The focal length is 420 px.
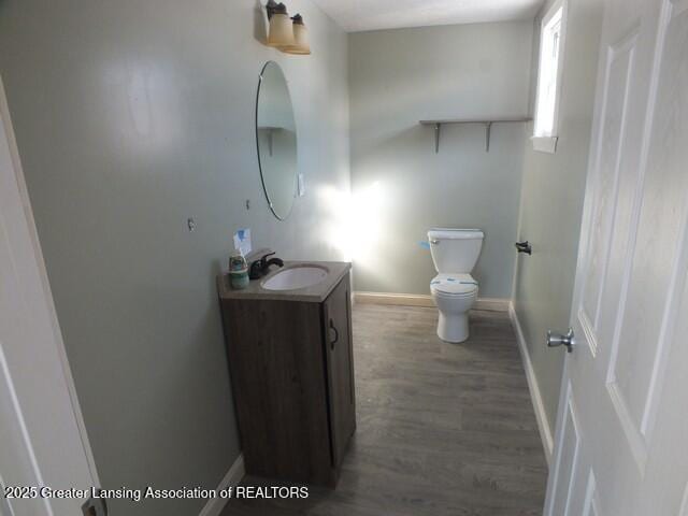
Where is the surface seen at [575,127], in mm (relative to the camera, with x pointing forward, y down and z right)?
(1858, -576, 1021)

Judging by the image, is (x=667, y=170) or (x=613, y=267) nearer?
(x=667, y=170)

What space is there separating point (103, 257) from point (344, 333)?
111 centimetres

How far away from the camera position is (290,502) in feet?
6.06

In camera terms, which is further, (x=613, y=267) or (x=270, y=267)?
(x=270, y=267)

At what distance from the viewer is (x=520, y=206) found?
3395mm

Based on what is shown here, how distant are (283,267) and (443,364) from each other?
1.45 m

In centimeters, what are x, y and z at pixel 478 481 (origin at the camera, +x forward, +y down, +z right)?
(191, 101, 61)

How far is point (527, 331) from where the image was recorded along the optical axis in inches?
112

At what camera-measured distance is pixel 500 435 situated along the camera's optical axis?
2.19 meters

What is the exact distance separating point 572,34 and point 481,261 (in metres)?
1.96

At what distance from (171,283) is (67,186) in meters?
0.50

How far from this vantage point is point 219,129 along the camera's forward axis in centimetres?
171

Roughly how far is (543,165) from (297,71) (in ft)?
5.24

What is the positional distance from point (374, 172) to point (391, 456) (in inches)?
91.7

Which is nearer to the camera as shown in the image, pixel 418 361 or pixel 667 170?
pixel 667 170

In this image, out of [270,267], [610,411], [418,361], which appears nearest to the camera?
[610,411]

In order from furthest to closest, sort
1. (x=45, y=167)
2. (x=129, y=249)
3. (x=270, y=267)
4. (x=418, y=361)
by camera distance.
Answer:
(x=418, y=361) → (x=270, y=267) → (x=129, y=249) → (x=45, y=167)

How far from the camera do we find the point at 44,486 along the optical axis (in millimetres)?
544

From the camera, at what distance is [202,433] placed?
5.44ft

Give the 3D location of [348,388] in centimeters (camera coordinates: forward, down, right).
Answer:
(208, 64, 2)

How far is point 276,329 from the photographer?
5.69 feet

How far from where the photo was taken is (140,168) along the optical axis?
1.28 meters
